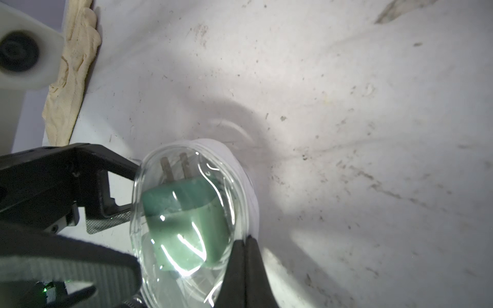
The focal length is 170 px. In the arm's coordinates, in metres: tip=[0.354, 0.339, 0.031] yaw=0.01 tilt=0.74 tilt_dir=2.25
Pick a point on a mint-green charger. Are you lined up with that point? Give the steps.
Mint-green charger: at (187, 219)
Going straight down, the gripper lands at: (256, 238)
Error right in the picture ≈ -0.027 m
Error up in the picture ≈ 0.015 m
Picture right, in the arm's axes = (cos(yaw), sin(yaw)) = (cos(0.01), sin(0.01)) = (1.000, 0.010)
Picture up, in the arm's axes = (-sin(yaw), cos(yaw)) = (-0.010, 1.000)
Move = error right × picture right + error up × picture up = -0.027 × (1.000, 0.010) + 0.015 × (-0.010, 1.000) = (-0.027, 0.015) m
New position = tip + move = (0.354, 0.339) + (-0.027, 0.015) = (0.327, 0.354) m
Distance to move = √((-0.027)² + 0.015²) = 0.031 m
Lined up (within 0.02 m)? 0.031 ≥ 0.02, so no
